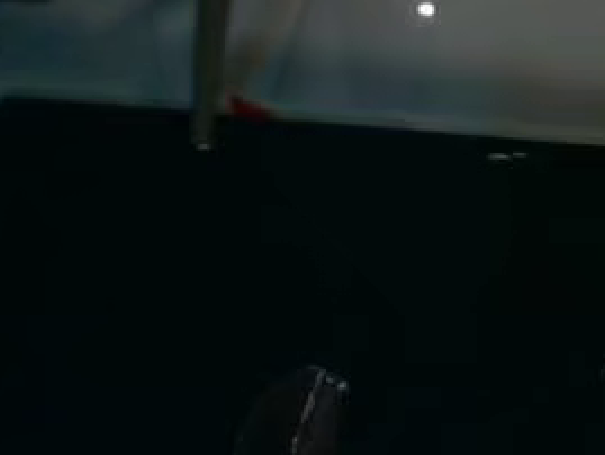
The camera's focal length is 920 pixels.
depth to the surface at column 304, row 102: 46 inches
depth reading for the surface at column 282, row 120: 45 inches
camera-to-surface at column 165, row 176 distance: 43 inches
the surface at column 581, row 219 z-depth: 39 inches
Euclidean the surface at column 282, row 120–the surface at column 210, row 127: 4 inches
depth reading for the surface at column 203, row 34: 40 inches
